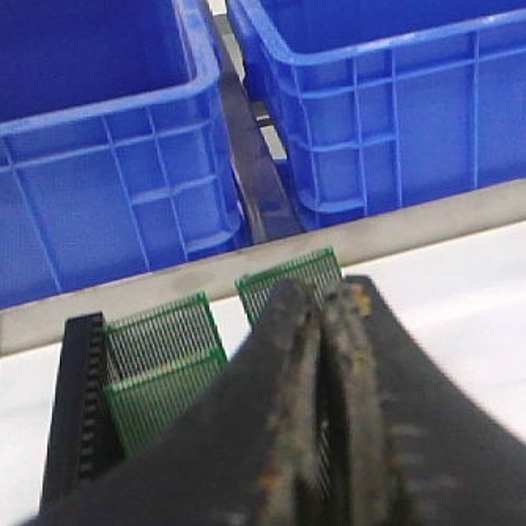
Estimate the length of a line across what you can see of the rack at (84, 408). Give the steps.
Actual size ≈ 2.8 cm
Edge pixels: (52, 409), (111, 417)
Size in pixels = √((111 − 52)² + (417 − 409)²) = 60 px
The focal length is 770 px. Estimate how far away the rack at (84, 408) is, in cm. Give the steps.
Distance = focal length × actual size ÷ size in pixels = 770 × 2.8 ÷ 60 = 35.9 cm
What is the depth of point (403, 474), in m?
0.064
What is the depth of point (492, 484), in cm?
6.2
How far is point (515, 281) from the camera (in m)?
0.564
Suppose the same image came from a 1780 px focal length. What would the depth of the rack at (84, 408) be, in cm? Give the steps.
Distance = focal length × actual size ÷ size in pixels = 1780 × 2.8 ÷ 60 = 83.1 cm
